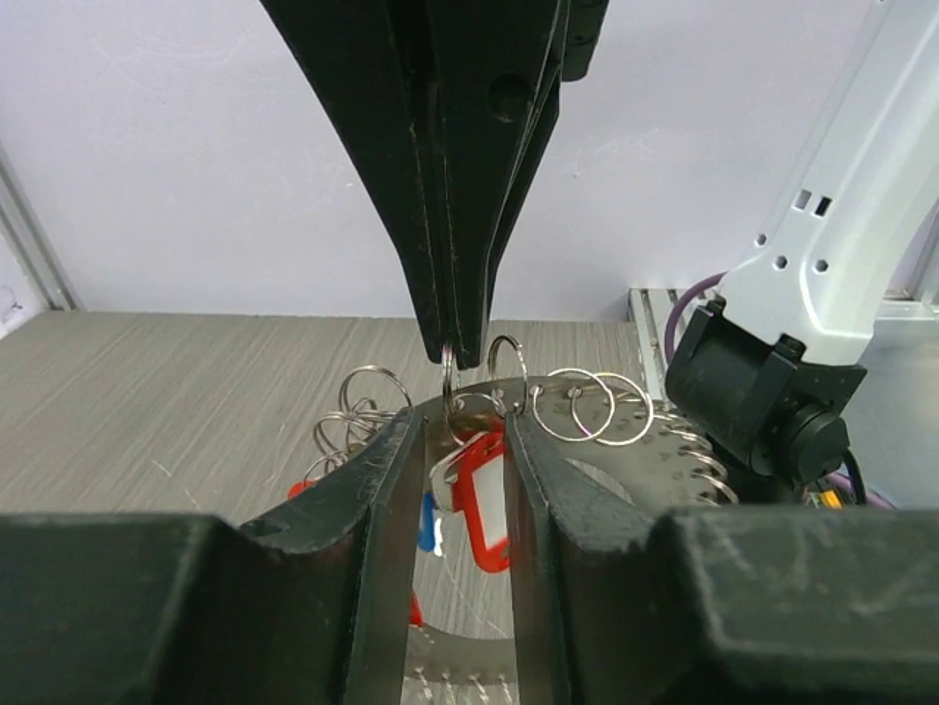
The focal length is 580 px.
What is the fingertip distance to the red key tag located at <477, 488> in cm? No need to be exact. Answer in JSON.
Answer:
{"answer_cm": 3}
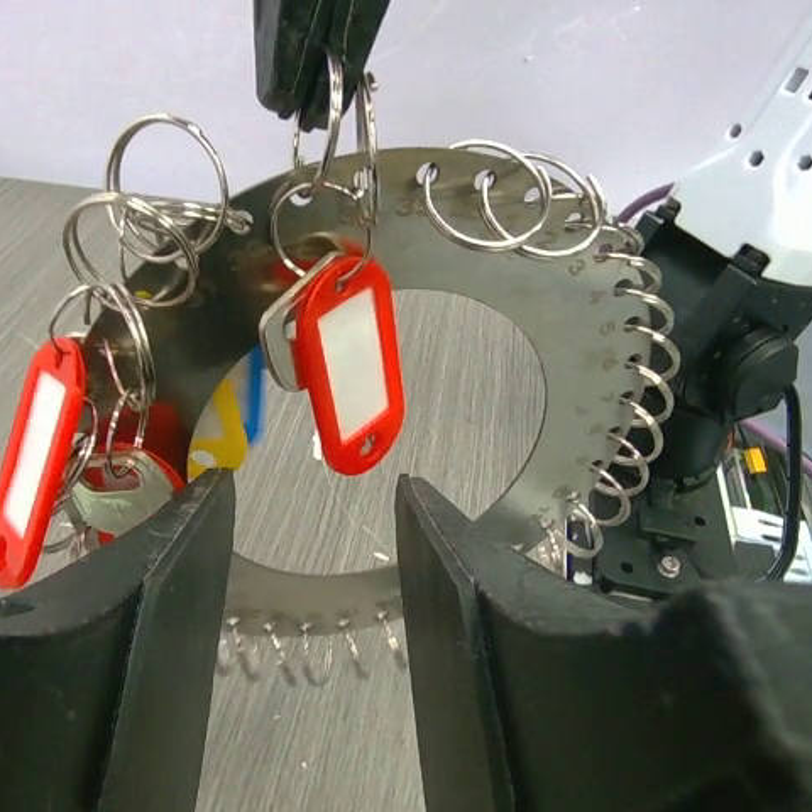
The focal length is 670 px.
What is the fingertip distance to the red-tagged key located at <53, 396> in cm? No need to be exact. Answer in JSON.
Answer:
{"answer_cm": 6}
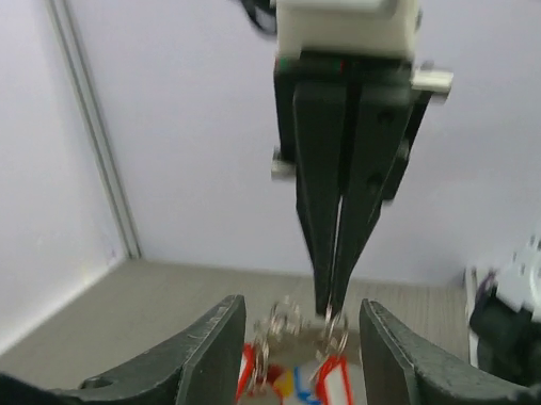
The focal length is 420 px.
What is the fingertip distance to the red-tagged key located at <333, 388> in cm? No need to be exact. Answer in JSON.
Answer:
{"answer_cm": 9}
